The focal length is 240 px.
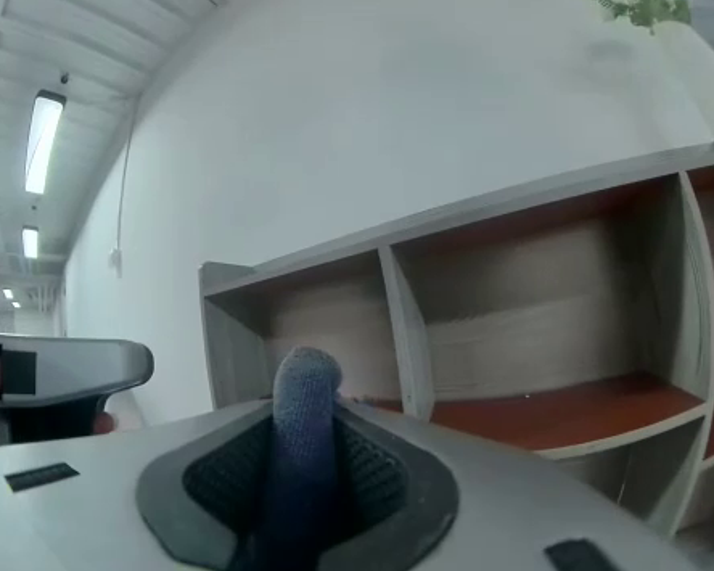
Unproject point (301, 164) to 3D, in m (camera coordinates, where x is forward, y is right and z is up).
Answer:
(0.439, -0.102, 0.239)

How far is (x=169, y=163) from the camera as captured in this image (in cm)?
66.3

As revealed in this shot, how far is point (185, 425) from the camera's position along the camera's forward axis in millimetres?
64

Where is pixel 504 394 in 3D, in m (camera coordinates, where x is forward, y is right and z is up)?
(0.292, 0.196, -0.140)

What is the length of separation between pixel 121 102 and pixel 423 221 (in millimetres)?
2166

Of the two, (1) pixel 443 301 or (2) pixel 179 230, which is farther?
(2) pixel 179 230

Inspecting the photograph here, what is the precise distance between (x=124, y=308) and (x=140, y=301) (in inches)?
9.02

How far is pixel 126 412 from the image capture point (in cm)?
80.4

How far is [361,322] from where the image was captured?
1.255ft

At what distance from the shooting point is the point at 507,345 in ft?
0.97

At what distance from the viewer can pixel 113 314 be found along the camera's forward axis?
86.4 centimetres

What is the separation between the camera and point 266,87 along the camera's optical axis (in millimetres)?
487

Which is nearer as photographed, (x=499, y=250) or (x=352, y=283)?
(x=499, y=250)

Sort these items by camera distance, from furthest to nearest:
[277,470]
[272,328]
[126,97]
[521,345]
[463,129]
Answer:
[126,97]
[272,328]
[463,129]
[521,345]
[277,470]

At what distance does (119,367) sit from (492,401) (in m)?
0.37

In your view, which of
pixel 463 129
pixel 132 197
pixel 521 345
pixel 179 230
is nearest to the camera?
pixel 521 345

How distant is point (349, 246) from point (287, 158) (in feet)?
1.09

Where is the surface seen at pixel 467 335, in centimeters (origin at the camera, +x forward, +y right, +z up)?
(31.5, 14.5, -6.5)

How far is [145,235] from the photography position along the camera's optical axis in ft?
2.33

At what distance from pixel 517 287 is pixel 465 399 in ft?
0.52

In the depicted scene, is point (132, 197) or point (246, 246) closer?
point (246, 246)

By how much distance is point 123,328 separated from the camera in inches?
31.49

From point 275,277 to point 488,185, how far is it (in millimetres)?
318
